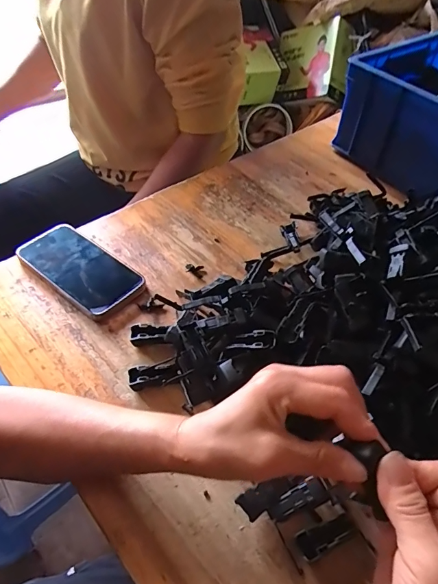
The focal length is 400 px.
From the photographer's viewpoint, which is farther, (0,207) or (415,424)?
(0,207)

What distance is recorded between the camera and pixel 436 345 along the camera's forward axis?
1.115ft

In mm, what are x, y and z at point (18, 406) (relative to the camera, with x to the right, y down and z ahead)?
(-149, 86, 290)

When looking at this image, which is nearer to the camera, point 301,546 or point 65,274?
point 301,546

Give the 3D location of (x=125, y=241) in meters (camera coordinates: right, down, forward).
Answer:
(-0.115, -0.059, 0.499)

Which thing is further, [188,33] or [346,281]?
[188,33]

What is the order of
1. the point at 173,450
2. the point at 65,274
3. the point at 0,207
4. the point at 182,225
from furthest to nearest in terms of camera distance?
1. the point at 0,207
2. the point at 182,225
3. the point at 65,274
4. the point at 173,450

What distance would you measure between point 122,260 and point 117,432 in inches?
9.94

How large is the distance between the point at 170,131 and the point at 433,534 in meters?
0.670

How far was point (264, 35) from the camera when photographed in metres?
1.567

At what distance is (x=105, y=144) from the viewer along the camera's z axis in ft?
2.451

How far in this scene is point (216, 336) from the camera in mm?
379

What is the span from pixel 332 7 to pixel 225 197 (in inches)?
46.56

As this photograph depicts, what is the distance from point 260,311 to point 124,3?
0.476m

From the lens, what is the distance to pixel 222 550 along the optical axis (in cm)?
28.3

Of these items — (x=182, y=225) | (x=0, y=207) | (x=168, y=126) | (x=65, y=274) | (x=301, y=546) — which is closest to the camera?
(x=301, y=546)

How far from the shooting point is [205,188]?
0.582 meters

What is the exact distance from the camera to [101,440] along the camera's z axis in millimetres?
265

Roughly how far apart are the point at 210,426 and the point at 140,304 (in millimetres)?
219

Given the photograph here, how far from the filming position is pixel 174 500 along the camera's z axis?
30.4cm

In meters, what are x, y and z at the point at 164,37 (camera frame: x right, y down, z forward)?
(-0.075, -0.343, 0.577)

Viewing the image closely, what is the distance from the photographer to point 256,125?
1.535 meters

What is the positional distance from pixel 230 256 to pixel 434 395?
26.4cm
